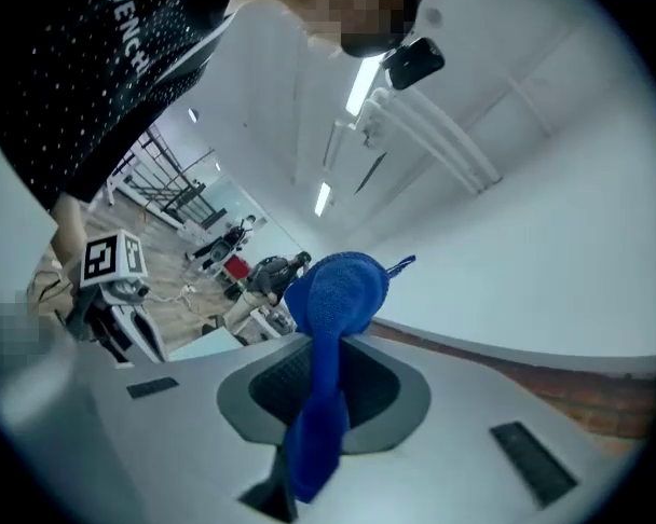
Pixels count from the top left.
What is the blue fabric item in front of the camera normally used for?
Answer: Wiping or drying surfaces
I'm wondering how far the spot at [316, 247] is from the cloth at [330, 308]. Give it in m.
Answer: 5.20 metres
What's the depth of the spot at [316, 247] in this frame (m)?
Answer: 5.26 metres
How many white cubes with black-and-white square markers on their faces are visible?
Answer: One
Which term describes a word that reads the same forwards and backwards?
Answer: Palindrome
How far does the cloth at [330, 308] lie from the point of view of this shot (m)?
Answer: 0.10 metres
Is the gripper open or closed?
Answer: Closed on the blue fabric
